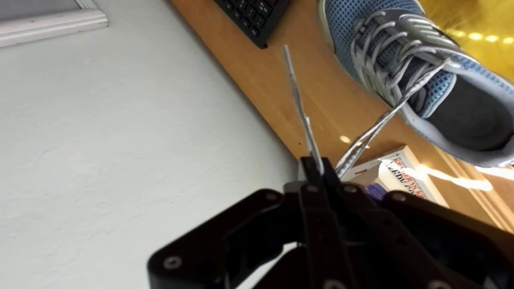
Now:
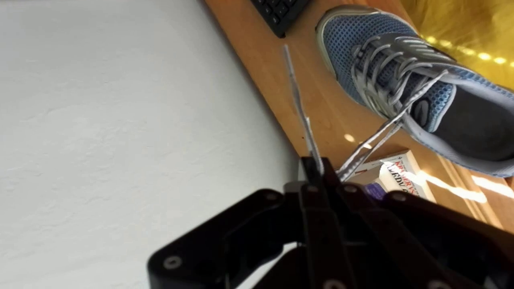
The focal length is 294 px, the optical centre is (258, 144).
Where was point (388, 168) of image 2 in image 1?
[387, 166]
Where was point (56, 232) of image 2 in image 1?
[63, 272]
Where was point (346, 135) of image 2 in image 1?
[341, 137]
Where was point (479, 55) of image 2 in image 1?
[470, 36]
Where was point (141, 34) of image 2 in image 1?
[127, 63]
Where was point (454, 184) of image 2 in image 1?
[457, 175]
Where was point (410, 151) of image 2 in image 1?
[407, 147]
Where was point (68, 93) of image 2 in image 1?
[61, 133]
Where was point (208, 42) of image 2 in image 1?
[194, 61]
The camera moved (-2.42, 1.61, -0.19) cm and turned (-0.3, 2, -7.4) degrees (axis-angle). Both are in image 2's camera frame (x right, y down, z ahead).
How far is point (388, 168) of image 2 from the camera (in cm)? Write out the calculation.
Match in image 1: (387, 166)
Lens distortion: small
Corrected for the turn = (387, 166) rotated by (0.3, -2, 7.4) degrees = (371, 180)
Shift in x = 371 - 388 = -17 px
Pixels from centre = 371 - 258 = 113 px
Depth = (focal length * move right - pixels from centre * move ahead) / shift = (294 * (-2.42) - 113 * (-0.19)) / (-17) = (-711.48 - (-21.47)) / (-17) = -690.01 / (-17) = 40.6 cm
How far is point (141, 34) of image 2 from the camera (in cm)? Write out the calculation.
Match in image 1: (127, 63)
Lens distortion: small
Corrected for the turn = (127, 63) rotated by (0.3, -2, 7.4) degrees = (126, 43)
Shift in x = 126 - 141 = -15 px
Pixels from centre = 126 - 258 = -132 px
Depth = (focal length * move right - pixels from centre * move ahead) / shift = (294 * (-2.42) - (-132) * (-0.19)) / (-15) = (-711.48 - 25.08) / (-15) = -736.56 / (-15) = 49.1 cm
